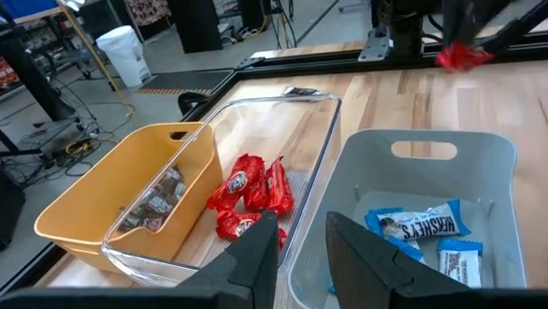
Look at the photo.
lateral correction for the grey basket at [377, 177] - right
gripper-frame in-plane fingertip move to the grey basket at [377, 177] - right 10 centimeters / down 6 centimeters
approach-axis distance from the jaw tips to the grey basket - 21 centimeters
